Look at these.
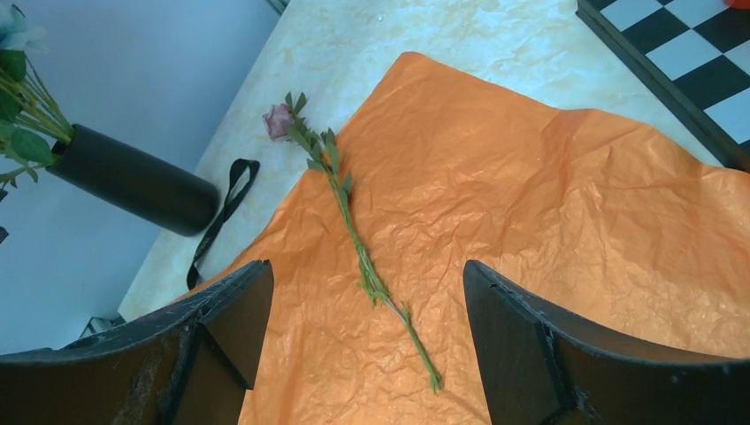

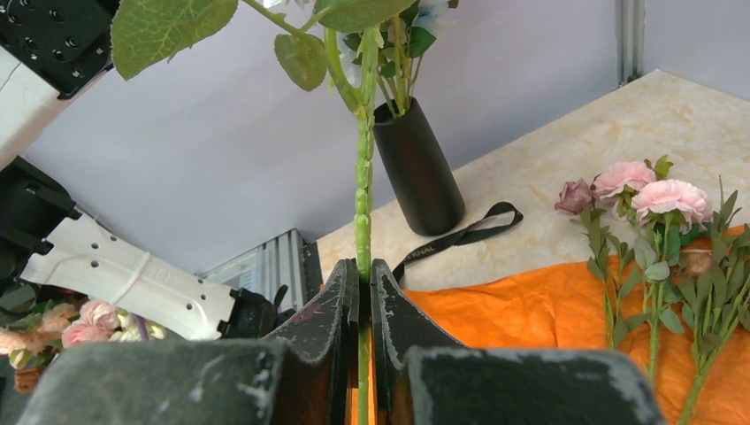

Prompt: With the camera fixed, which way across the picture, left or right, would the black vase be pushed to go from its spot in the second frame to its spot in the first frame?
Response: left

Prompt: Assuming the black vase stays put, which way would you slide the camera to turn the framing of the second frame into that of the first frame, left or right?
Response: right

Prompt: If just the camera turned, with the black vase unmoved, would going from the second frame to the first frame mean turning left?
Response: no

